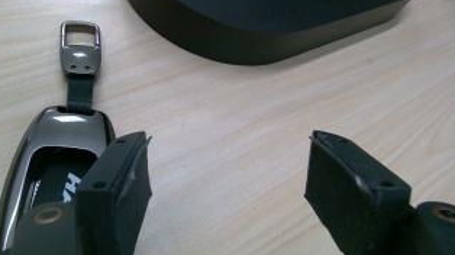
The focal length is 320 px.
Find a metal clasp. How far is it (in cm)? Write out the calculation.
Position in the image: (80, 55)
Edge pixels: (61, 48), (100, 48)
Apparent size = 100 − 61 = 39 px
Real size ≈ 1.9 cm
Distance from the camera = focal length × real size / apparent size = 320 × 1.9 / 39 = 15.6 cm
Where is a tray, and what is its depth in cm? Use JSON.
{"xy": [247, 12], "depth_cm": 23.4}
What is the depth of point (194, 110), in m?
0.176
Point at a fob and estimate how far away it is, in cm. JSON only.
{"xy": [68, 135], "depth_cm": 12.8}
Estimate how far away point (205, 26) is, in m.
0.178
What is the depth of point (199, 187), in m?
0.155
